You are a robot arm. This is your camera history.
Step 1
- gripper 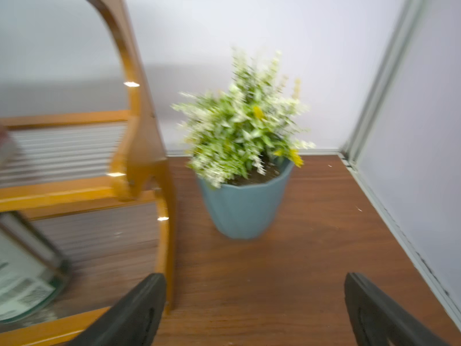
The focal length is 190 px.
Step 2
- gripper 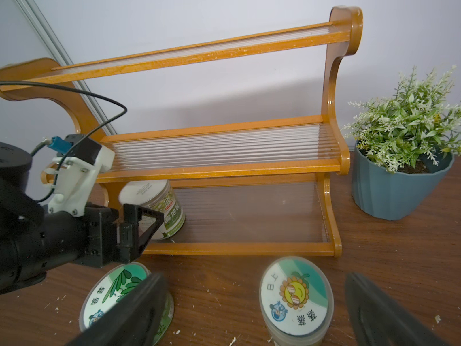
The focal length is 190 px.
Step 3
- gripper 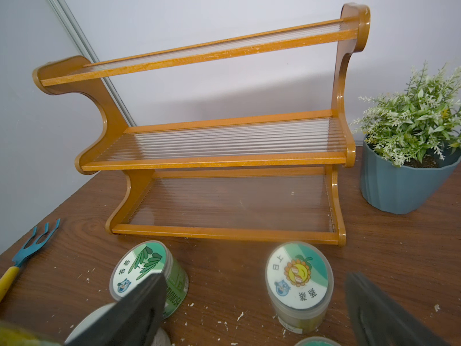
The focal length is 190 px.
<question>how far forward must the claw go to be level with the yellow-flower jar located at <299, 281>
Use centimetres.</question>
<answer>9.8 centimetres</answer>
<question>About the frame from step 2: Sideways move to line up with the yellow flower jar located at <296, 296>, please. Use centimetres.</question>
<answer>Right: 5.6 centimetres</answer>
